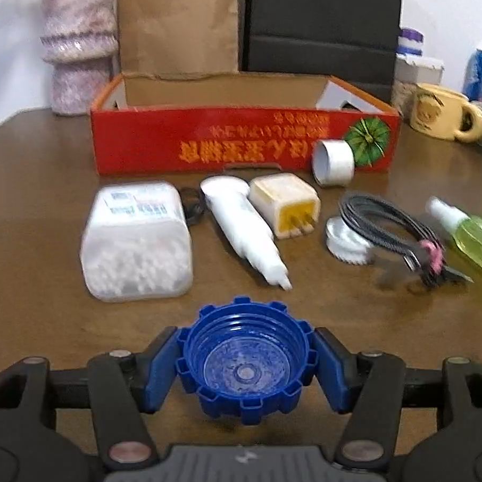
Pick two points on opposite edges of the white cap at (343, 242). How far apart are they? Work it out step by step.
Real span ≈ 4.1 cm
Edge pixels: (325, 227), (368, 263)
Span in pixels = √((368 - 325)² + (263 - 227)²) = 56 px
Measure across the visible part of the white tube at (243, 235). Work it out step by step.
Real span ≈ 2.9 cm
Edge pixels: (229, 243), (267, 224)
Span in pixels = √((267 - 229)² + (243 - 224)²) = 42 px
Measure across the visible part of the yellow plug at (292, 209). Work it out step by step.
Real span ≈ 5.8 cm
Edge pixels: (268, 174), (308, 233)
Span in pixels = √((308 - 268)² + (233 - 174)²) = 71 px
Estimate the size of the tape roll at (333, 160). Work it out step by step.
Real span ≈ 4.5 cm
Edge pixels: (333, 140), (333, 186)
Span in pixels = 186 - 140 = 46 px
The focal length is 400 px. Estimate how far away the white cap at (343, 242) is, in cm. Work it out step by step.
Depth = focal length · real span / span in pixels = 400 · 4.1 / 56 = 29.3 cm
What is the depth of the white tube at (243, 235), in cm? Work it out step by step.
Depth = focal length · real span / span in pixels = 400 · 2.9 / 42 = 27.6 cm
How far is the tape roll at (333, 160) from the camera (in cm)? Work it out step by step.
Depth = focal length · real span / span in pixels = 400 · 4.5 / 46 = 39.1 cm
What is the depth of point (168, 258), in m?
0.234
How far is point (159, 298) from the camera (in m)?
0.240
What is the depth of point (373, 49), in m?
0.596
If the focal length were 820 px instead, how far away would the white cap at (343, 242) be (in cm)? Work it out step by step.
Depth = focal length · real span / span in pixels = 820 · 4.1 / 56 = 60.0 cm
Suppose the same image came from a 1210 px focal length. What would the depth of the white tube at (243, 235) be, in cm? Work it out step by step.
Depth = focal length · real span / span in pixels = 1210 · 2.9 / 42 = 83.5 cm
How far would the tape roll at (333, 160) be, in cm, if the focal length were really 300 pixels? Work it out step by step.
Depth = focal length · real span / span in pixels = 300 · 4.5 / 46 = 29.3 cm
